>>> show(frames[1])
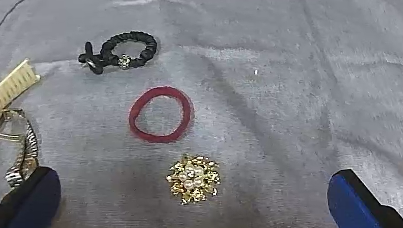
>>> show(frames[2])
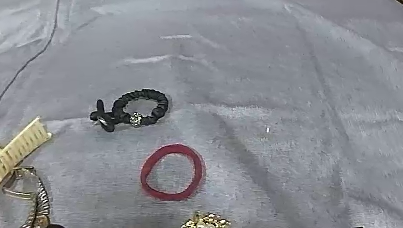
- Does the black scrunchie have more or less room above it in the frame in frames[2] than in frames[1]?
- more
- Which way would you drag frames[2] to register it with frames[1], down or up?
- up
